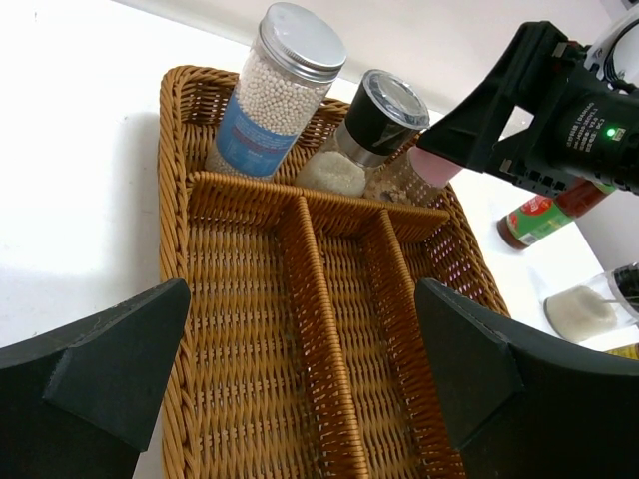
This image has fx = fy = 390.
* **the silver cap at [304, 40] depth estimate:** 24 centimeters.
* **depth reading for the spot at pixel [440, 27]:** 55 centimeters.
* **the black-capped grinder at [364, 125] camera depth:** 30 centimeters.
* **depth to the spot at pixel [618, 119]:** 24 centimeters.
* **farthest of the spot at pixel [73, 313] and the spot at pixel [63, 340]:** The spot at pixel [73, 313].
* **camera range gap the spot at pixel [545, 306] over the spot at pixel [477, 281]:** 13 centimeters.
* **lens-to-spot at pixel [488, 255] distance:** 50 centimeters.
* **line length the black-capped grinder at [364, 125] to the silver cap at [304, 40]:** 8 centimeters.
